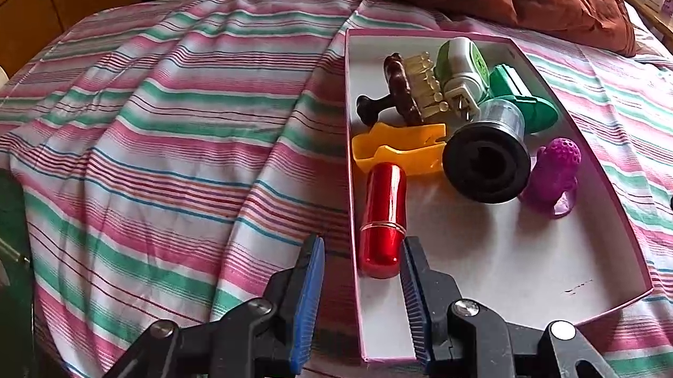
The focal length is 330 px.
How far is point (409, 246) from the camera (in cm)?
10.6
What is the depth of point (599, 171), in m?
0.20
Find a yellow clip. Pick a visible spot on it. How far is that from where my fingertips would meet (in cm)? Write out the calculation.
Where the fingertips would meet: pixel (359, 244), depth ≈ 13.1 cm
Yellow clip: pixel (394, 148), depth ≈ 21.5 cm
Forward = object depth − fingertip depth = 21.5 − 13.1 = 8.4 cm
Right of the fingertips ≈ 2.4 cm
Down from the fingertips ≈ -4.2 cm
Total distance = √(forward² + right² + down²) = √(8.4² + 2.4² + (-4.2)²) = 9.7 cm
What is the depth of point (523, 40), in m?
0.40
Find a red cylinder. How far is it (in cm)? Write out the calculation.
Location: (382, 217)
Edge pixels: (364, 217), (406, 224)
Span in the image = √((406 − 364)² + (224 − 217)²) = 43 px
Actual span ≈ 2.4 cm
Depth = focal length × actual span / span in the image = 330 × 2.4 / 43 = 18.4 cm
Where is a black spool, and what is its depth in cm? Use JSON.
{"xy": [487, 162], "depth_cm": 20.3}
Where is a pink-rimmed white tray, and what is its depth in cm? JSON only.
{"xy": [547, 265], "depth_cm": 17.9}
